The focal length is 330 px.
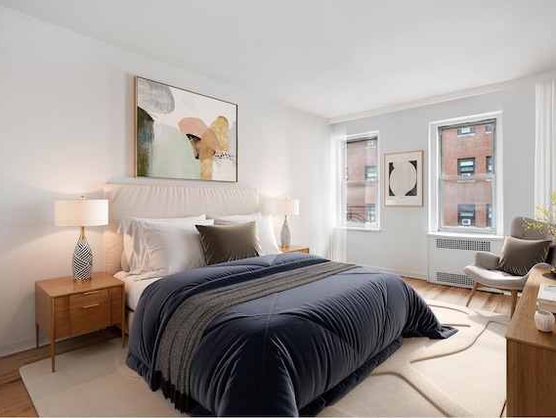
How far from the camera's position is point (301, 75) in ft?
12.4

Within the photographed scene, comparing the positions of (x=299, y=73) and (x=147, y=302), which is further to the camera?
(x=299, y=73)

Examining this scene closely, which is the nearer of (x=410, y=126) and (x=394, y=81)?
(x=394, y=81)

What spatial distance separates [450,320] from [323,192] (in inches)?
117

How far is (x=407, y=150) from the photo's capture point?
4.89 meters

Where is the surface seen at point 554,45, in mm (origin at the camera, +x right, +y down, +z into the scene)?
(2554, -1507, 3058)

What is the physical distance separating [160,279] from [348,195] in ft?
13.1

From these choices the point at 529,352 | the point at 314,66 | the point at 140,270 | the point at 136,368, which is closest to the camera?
the point at 529,352

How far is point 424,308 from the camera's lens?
2.78 m

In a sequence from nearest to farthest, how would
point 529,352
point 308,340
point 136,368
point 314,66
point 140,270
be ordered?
point 529,352 → point 308,340 → point 136,368 → point 140,270 → point 314,66

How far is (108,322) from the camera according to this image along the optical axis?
8.33 feet

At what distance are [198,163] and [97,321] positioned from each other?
6.18 ft

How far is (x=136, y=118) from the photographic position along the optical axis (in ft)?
10.4

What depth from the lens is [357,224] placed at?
557cm

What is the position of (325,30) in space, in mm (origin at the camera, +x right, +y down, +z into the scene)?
(404, -1498, 2785)

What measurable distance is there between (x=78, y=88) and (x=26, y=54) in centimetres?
40

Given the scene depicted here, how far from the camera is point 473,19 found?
2.61 m

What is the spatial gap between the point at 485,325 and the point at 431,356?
0.97m

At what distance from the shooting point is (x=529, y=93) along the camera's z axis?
387cm

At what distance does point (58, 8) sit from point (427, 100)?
14.0 feet

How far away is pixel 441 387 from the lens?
81.3 inches

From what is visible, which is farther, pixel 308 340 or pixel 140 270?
pixel 140 270

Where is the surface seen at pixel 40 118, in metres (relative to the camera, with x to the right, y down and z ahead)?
(-1.91, -0.72, 2.66)
